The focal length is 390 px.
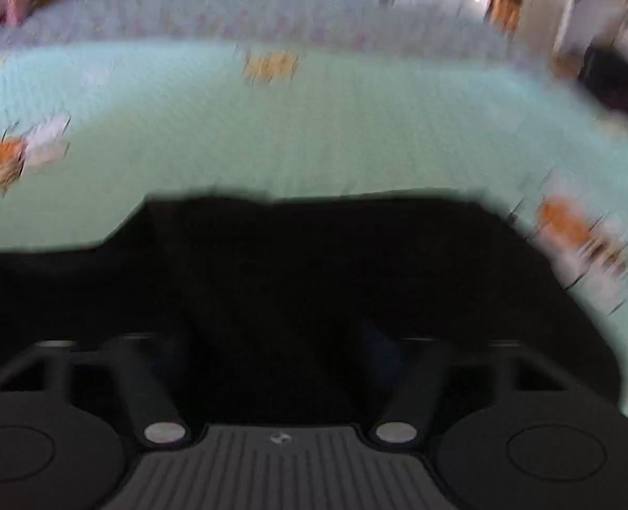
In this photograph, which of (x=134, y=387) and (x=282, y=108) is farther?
(x=282, y=108)

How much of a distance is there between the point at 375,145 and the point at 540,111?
321 millimetres

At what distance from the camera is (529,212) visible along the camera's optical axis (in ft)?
1.021

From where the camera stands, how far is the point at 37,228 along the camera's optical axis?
24.0 cm

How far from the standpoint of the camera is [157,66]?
0.477m

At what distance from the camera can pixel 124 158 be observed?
0.312m

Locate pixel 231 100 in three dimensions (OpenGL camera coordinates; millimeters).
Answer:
(-90, 170, -406)

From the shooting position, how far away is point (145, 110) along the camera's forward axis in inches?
14.95

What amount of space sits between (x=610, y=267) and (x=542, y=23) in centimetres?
254.3

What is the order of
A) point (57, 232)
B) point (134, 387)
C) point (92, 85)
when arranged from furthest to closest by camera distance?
point (92, 85)
point (57, 232)
point (134, 387)

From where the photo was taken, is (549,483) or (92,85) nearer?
(549,483)

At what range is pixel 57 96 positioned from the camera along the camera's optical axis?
40.1 centimetres

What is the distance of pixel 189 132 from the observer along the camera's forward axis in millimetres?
351

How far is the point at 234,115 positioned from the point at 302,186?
0.461 ft

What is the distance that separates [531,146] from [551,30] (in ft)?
7.183

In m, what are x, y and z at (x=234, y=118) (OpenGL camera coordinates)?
(-0.080, 0.138, -0.377)

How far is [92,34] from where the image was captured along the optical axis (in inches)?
24.55
